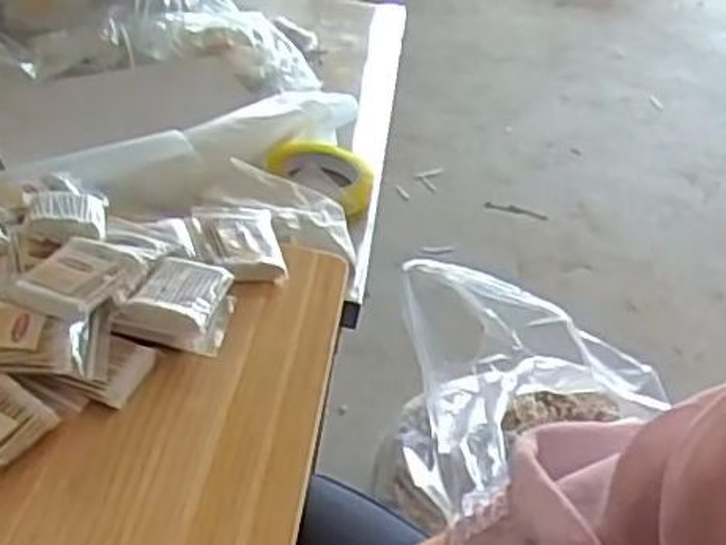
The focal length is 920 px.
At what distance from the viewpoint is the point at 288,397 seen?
623mm

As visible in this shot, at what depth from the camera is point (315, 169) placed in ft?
3.102

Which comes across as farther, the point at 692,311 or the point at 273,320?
the point at 692,311

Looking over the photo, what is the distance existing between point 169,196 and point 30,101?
0.683 ft

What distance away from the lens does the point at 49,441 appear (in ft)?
1.769

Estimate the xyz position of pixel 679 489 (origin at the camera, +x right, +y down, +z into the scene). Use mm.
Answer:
(97, 66, 287)

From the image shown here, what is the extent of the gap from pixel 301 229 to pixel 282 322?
0.153m

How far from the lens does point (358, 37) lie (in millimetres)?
1262

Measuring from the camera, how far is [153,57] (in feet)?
3.636

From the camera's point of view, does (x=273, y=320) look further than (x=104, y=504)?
Yes

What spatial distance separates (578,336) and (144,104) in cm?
59.7

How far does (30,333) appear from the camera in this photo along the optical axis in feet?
1.902

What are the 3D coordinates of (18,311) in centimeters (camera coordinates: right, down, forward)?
(-22.3, 2.5, 58.5)

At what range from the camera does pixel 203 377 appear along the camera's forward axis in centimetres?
61.1

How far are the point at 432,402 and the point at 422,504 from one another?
0.151 meters

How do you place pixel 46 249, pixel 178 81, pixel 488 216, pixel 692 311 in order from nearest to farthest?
1. pixel 46 249
2. pixel 178 81
3. pixel 692 311
4. pixel 488 216

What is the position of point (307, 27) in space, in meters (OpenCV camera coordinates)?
(-0.073, -0.322, 1.211)

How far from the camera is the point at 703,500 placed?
28.4cm

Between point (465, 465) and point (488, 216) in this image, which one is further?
point (488, 216)

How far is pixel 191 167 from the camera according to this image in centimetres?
86.6

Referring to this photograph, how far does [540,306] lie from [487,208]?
0.677 meters

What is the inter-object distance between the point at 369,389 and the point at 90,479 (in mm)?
813

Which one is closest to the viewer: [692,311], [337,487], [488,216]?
[337,487]
